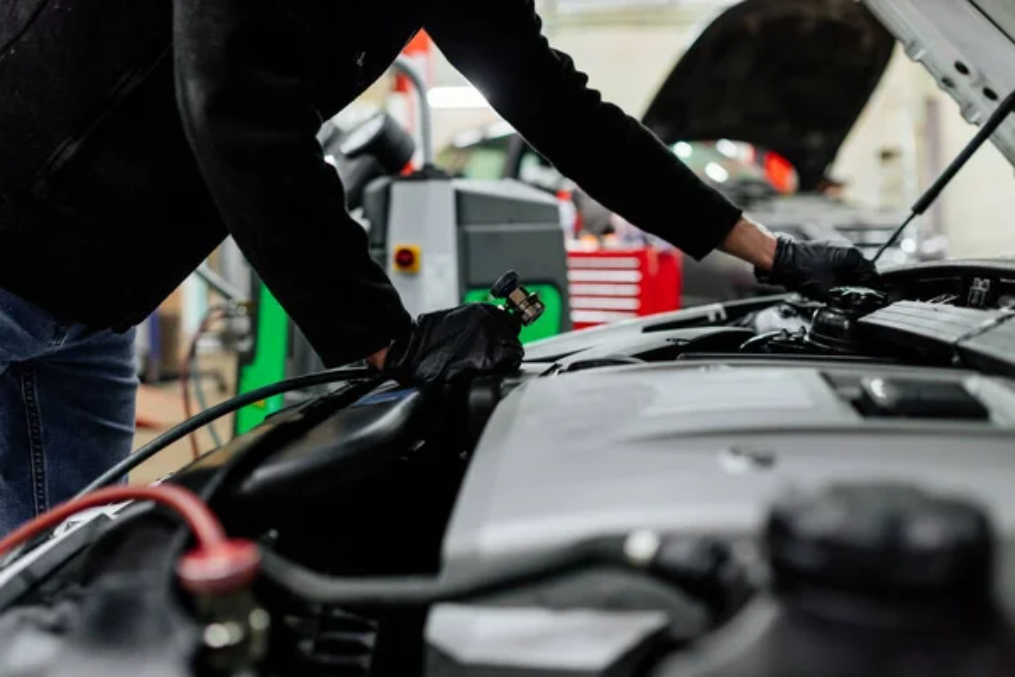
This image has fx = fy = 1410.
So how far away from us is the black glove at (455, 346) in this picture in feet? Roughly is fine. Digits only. 4
